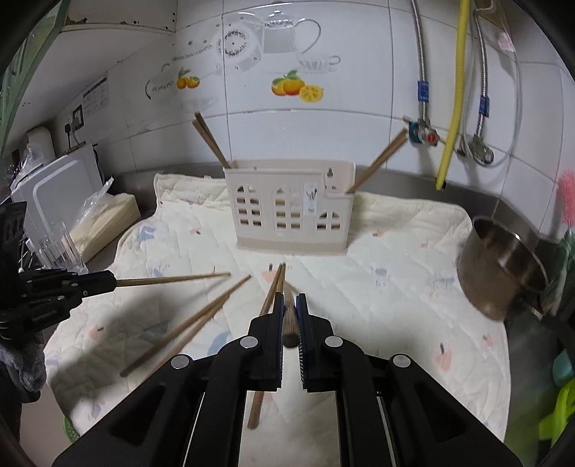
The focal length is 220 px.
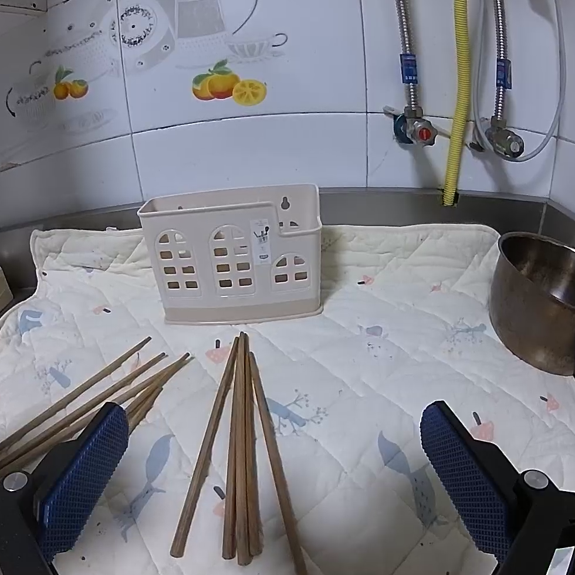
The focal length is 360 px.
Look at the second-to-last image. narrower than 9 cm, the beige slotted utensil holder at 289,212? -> nope
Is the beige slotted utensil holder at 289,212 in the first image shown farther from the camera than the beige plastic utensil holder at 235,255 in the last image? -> nope
